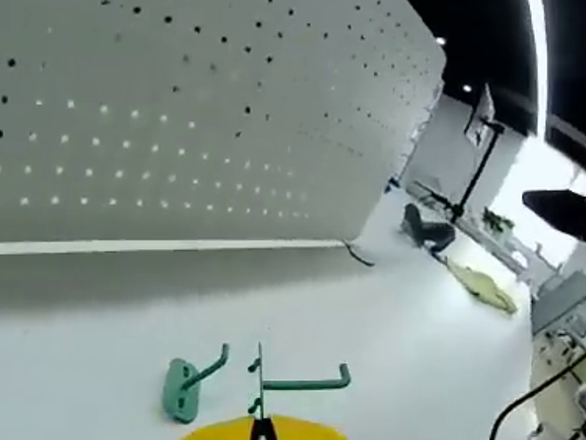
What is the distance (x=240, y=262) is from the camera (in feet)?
1.17

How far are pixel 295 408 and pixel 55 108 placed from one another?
273 mm

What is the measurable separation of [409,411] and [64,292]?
1.010 feet

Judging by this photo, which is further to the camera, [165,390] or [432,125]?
[432,125]

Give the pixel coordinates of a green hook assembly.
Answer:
(304,384)

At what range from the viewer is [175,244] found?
0.32m

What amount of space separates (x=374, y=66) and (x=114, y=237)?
0.35 metres

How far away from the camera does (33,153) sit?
0.18 m

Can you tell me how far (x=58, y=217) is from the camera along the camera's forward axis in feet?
0.71

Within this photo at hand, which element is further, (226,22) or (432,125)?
(432,125)

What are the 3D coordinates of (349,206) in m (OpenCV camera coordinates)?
(0.087, -0.021, 0.500)

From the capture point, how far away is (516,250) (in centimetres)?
354.0

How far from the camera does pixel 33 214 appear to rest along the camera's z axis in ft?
0.65

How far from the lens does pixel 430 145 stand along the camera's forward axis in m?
4.99

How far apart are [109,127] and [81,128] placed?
2.2 cm

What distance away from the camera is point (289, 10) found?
255mm

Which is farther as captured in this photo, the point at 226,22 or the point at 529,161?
the point at 529,161

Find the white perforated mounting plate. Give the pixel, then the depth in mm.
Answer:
(123,83), 203 mm

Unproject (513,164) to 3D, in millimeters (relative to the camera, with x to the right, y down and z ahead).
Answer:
(3710, -1037, 4585)
